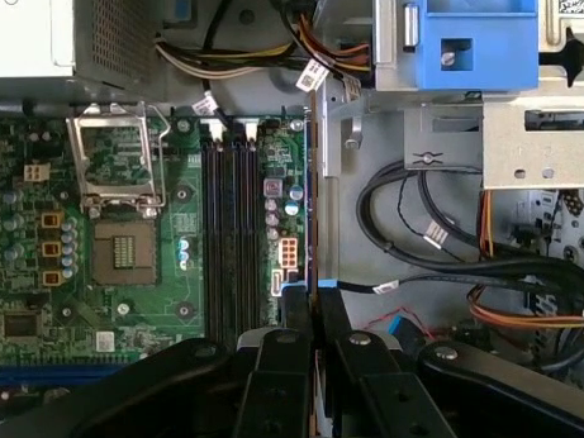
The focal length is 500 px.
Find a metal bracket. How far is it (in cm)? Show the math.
Location: (146, 198)
Endpoints: (74, 161), (162, 159)
Span in pixels = sqrt((162 - 74)**2 + (161 - 159)**2) = 88 px
Real span ~ 5.2 cm
Distance = focal length * real span / span in pixels = 500 * 5.2 / 88 = 29.5 cm
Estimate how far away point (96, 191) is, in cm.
31.2
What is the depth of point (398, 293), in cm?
33.7
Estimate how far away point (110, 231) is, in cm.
31.7
